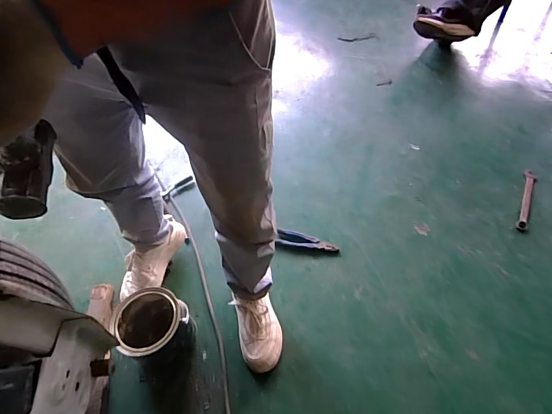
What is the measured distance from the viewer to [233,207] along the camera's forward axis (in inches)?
24.26

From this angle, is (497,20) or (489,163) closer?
(489,163)

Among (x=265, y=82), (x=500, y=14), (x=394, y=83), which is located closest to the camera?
(x=265, y=82)

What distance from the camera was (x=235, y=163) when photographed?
547 mm

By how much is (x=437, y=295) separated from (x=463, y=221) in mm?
264

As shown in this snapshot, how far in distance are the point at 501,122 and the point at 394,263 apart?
0.768 m

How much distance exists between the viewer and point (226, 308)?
1032mm

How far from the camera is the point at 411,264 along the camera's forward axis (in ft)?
3.521

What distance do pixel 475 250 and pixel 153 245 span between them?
0.923 meters

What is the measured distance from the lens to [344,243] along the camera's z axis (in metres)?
1.118

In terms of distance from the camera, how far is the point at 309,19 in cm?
180.1

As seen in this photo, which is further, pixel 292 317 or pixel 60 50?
pixel 292 317

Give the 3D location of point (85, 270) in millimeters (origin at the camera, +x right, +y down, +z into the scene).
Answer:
(-564, 190, 1142)

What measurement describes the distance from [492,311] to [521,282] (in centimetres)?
15.2

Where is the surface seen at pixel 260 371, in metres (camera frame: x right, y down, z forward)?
(-0.037, 0.397, 0.907)

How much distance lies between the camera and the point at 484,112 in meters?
1.481

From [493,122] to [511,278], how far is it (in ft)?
2.225

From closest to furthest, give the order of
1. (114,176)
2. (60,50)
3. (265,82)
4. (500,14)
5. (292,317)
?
1. (60,50)
2. (265,82)
3. (114,176)
4. (292,317)
5. (500,14)

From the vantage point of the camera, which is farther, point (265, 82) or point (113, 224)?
point (113, 224)

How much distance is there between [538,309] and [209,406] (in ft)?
2.927

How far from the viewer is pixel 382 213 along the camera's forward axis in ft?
3.868

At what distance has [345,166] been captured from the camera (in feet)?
4.320

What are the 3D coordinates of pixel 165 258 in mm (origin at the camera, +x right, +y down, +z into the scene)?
(-311, 145, 1074)
